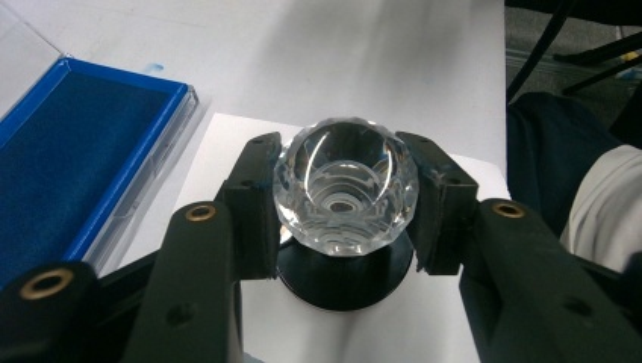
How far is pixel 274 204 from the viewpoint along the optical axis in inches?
3.31

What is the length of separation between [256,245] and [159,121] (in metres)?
0.129

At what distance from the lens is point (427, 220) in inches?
3.20

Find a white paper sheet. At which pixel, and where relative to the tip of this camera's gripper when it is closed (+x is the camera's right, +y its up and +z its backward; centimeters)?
[227, 139], offset (-5.9, 2.0, -8.3)

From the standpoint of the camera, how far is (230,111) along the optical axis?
201mm

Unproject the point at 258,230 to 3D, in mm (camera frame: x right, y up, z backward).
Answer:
(-15, -12, -80)

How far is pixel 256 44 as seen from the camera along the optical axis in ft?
0.751

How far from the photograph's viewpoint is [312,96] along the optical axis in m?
0.207

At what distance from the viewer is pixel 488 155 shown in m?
0.188

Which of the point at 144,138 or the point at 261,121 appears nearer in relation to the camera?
the point at 144,138

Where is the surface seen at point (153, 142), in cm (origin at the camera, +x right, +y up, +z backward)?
(-8.9, 2.1, -17.4)

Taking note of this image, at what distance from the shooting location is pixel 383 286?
102 millimetres

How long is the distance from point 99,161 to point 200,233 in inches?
5.29

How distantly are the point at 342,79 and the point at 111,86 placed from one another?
13.9 centimetres

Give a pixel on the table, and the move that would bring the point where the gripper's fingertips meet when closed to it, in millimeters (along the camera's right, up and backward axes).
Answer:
(341, 52), offset (9, 85, -119)

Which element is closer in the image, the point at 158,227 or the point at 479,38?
the point at 158,227

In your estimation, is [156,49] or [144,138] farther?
[156,49]

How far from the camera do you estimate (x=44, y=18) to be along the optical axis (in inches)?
9.44

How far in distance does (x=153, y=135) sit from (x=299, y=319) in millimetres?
121
